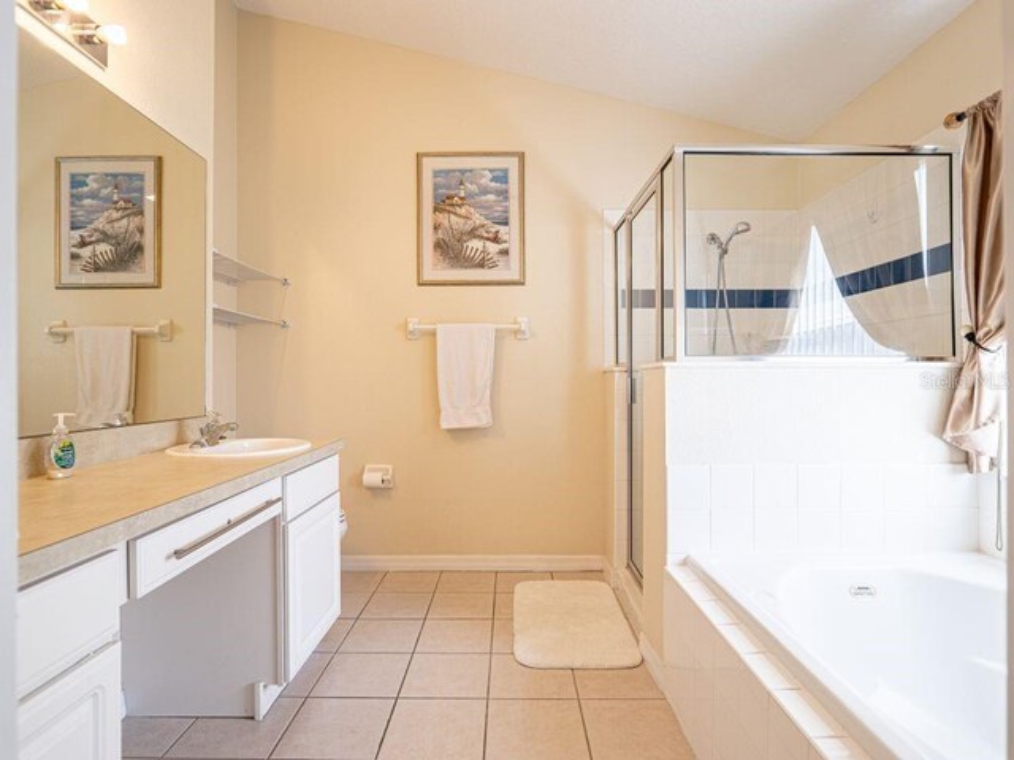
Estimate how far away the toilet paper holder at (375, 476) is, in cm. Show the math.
Opposite edges: (361, 476), (393, 476)
Physical size ≈ 16.6 cm
Apparent size = 393 − 361 = 32 px
Focal length ≈ 540 px
Depth = focal length × physical size / apparent size = 540 × 16.6 / 32 = 280.1 cm
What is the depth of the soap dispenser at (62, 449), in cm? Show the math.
Opposite edges: (60, 412), (60, 478)
Physical size ≈ 16.6 cm
Apparent size = 478 − 412 = 66 px
Depth = focal length × physical size / apparent size = 540 × 16.6 / 66 = 135.8 cm
